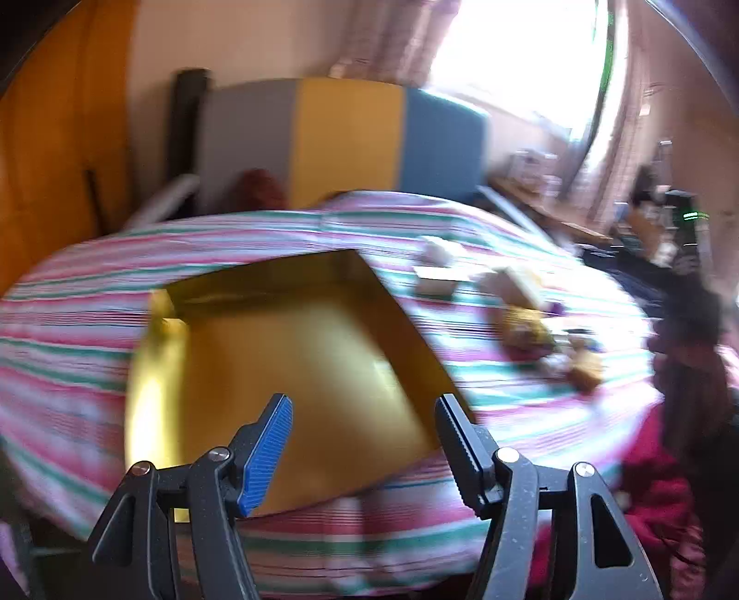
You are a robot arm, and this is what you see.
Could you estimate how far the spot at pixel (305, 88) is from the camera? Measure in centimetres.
73.4
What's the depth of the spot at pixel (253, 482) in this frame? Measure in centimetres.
6.8
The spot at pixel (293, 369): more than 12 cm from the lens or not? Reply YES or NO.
YES
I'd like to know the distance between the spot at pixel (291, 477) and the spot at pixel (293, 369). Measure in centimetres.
11.6
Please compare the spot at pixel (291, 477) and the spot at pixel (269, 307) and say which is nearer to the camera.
spot at pixel (291, 477)
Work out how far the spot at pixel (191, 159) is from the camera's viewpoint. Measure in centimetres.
82.4
